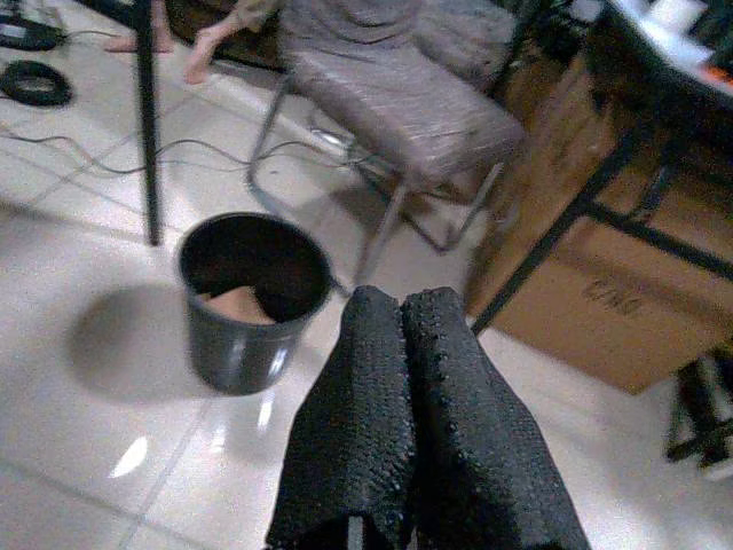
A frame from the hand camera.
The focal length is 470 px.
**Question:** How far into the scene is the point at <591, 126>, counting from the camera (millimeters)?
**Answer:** 948

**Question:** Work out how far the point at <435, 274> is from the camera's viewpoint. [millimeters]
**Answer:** 1279

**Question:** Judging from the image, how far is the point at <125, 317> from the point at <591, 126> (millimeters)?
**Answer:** 1010

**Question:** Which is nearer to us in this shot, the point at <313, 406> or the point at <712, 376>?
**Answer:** point at <313, 406>

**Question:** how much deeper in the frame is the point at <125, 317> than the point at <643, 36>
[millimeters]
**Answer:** 203

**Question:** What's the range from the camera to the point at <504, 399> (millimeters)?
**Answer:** 68

